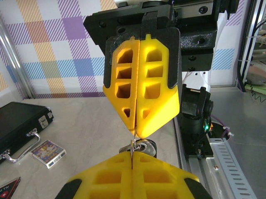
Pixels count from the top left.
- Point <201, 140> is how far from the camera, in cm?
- Somewhere near 44.3cm.
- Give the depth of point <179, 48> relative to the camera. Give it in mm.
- Close to 102mm.
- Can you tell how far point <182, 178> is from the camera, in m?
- I'd estimate 0.064m.
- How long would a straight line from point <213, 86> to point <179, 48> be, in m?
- Roughly 0.717m in a straight line.
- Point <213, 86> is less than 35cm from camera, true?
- No
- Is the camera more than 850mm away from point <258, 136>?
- No
